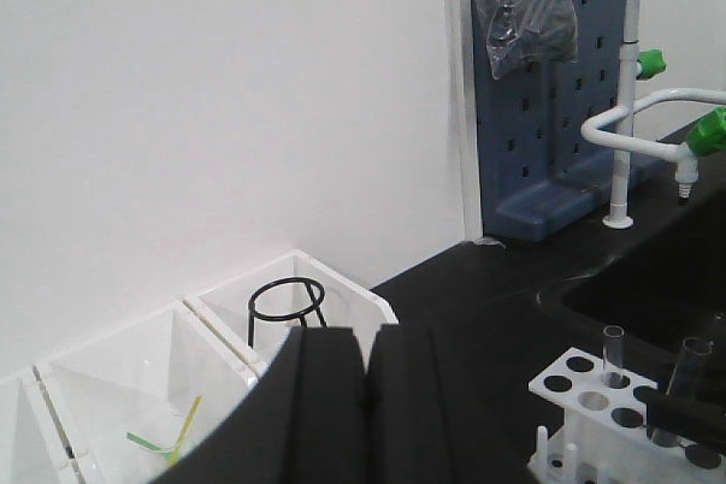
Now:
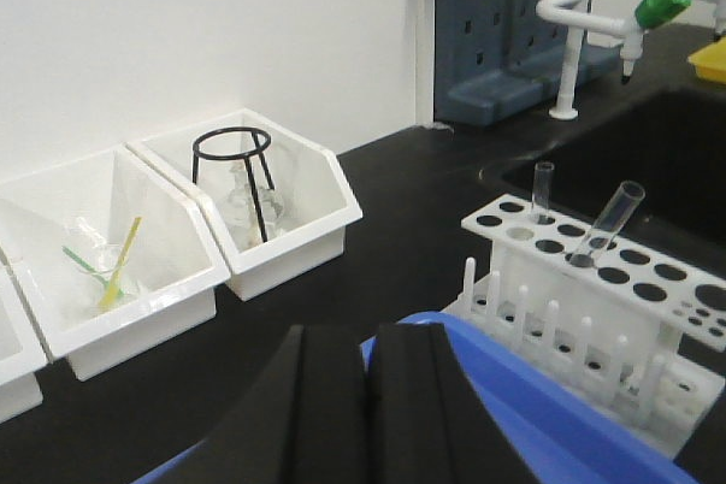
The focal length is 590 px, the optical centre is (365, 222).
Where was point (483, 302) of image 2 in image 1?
[558, 464]
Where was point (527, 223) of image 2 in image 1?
[600, 386]
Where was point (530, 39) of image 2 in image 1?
[575, 146]
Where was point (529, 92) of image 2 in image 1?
[580, 203]
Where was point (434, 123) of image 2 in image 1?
[483, 238]
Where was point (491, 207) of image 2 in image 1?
[558, 365]
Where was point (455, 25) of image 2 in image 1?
[498, 145]
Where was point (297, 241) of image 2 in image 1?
hidden
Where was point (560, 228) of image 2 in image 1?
[636, 391]
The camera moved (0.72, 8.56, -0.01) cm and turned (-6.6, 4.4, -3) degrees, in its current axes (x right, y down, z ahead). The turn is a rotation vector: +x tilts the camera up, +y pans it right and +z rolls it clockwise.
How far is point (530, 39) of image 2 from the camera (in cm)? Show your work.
Same point in image 1: (575, 146)
Lens distortion: small
Without the rotation = (575, 146) rotated by (6.6, -4.4, 3) degrees = (534, 88)
Disparity in y = 88 − 39 = 49 px
Pixels from centre = 88 − 222 = -134 px
Depth = (focal length × move down − pixels from centre × move ahead) / disparity = (590 × 8.56 − (-134) × (-0.01)) / 49 = (5050.4 − 1.34) / 49 = 5049.06 / 49 = 103.0 cm
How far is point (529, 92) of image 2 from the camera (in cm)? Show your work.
Same point in image 1: (580, 203)
Lens distortion: small
Without the rotation = (580, 203) rotated by (6.6, -4.4, 3) degrees = (534, 146)
Disparity in y = 146 − 92 = 54 px
Pixels from centre = 146 − 222 = -76 px
Depth = (focal length × move down − pixels from centre × move ahead) / disparity = (590 × 8.56 − (-76) × (-0.01)) / 54 = (5050.4 − 0.76) / 54 = 5049.64 / 54 = 93.5 cm
